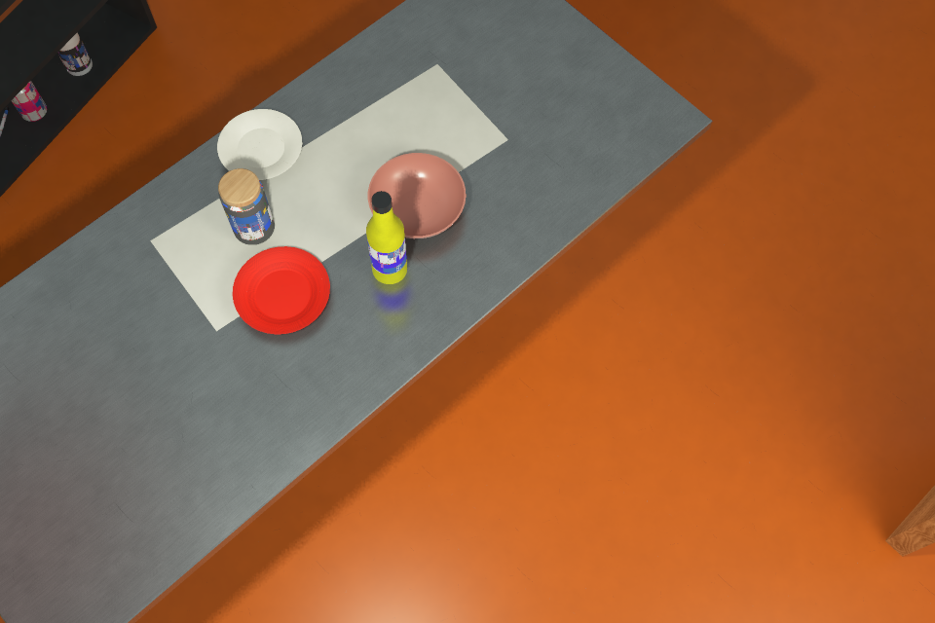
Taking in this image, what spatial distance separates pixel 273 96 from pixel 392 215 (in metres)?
0.472

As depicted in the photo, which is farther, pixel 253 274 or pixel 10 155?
pixel 10 155

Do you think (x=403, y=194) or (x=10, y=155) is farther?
(x=10, y=155)

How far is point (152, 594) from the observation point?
1476 mm

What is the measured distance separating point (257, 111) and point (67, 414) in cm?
62.5

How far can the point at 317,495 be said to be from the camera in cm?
219.7

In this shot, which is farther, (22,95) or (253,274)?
(22,95)

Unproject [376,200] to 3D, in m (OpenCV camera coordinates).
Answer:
(-0.136, -0.167, 1.489)

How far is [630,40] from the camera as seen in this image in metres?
2.722

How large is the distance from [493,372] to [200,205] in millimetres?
848

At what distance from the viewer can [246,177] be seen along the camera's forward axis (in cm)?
160.3

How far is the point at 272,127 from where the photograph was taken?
1805mm

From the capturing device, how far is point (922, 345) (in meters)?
2.369

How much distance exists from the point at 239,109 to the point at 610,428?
1.264 metres

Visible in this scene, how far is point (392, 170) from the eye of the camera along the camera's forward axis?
68.84 inches

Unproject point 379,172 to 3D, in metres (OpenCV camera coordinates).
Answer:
(-0.153, -0.241, 1.731)

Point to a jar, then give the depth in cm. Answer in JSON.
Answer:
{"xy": [245, 206], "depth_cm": 160.0}

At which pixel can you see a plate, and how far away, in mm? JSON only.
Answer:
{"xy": [280, 290], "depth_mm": 1676}

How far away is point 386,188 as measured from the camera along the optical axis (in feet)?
5.731
